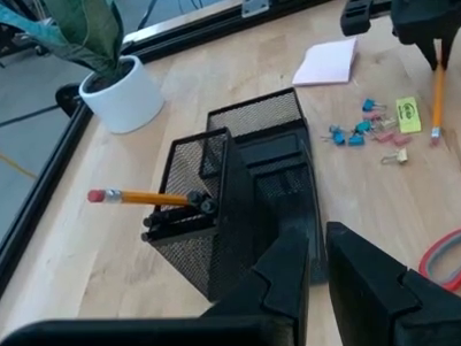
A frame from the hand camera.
To get my fingers lined up with the orange pencil at column 437, row 104, which way and how far do I move sideways in cm? Just the number. Count right as positive.
+14.7

Suppose you drive the end effector forward by 20 cm. Would you still come up short of the orange pencil at column 437, row 104? Write 1 for yes and 0 for no.
1

Figure out whether the eraser at column 408, row 116 lies left or right of the hand.
right

gripper axis vs the blue clips at column 354, row 138: inside 4.2 cm? Write 1 for yes and 0 for no.
0

How far forward until the jaws are level with the blue clips at column 354, row 138 in cm? Just the number.
27.6

If the end effector travels 10 cm straight along where it's pointed, does it stop short of the eraser at column 408, row 116? Write 1 for yes and 0 for no.
1

